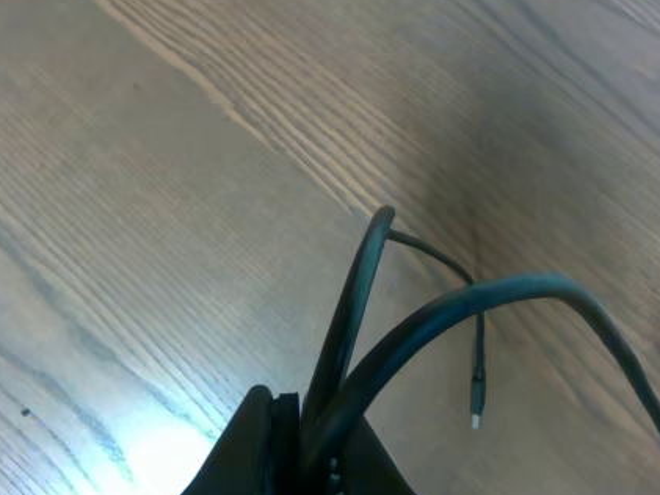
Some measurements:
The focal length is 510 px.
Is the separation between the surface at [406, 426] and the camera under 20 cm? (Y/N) N
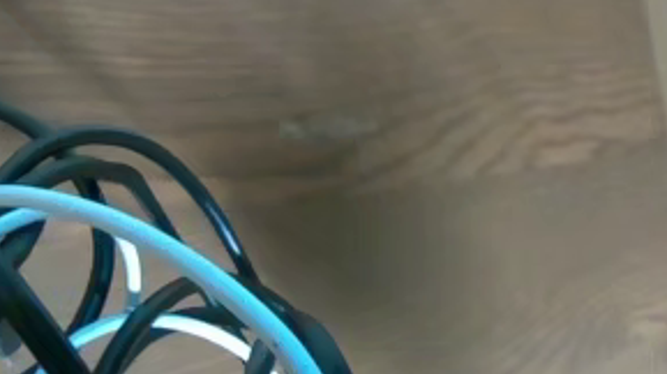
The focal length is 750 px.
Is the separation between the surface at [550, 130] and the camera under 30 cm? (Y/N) N
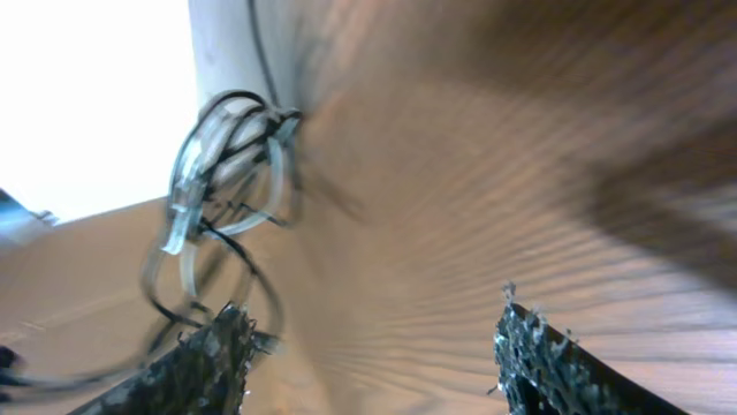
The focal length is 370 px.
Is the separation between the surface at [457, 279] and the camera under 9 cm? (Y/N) N
